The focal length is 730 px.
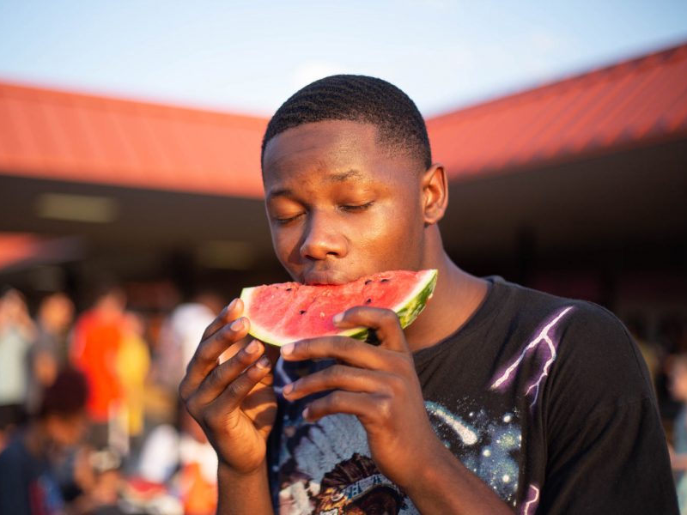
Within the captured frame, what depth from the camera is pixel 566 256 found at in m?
17.3

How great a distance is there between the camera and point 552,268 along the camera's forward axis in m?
17.5

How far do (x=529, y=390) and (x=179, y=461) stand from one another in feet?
20.9

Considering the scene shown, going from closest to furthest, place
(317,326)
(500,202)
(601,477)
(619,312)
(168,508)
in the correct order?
(601,477) → (317,326) → (168,508) → (500,202) → (619,312)

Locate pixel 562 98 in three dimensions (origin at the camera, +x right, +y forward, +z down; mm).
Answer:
(2610, 8823, -1903)

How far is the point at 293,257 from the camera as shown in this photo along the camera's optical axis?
1883mm

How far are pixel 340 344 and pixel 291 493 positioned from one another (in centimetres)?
82

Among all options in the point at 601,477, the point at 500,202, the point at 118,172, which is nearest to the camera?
the point at 601,477

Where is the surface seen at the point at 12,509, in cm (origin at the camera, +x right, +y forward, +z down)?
(-220, 483, 168)

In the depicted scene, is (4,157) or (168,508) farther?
(4,157)

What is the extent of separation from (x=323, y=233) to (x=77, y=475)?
474 centimetres

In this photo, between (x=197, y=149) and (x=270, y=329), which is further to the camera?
(x=197, y=149)

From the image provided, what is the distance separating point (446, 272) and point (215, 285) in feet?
73.5

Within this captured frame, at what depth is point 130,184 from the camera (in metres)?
9.59

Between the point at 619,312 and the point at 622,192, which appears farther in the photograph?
the point at 619,312

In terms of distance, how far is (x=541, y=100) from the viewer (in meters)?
9.10

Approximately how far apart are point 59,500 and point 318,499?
3.86 m

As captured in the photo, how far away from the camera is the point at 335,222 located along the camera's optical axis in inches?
70.0

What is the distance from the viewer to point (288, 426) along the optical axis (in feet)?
6.85

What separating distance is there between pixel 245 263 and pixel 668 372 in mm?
11759

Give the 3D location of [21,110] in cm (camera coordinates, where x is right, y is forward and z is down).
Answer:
(-407, 918, -186)

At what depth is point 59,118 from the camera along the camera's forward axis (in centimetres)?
942

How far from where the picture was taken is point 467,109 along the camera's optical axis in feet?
33.0
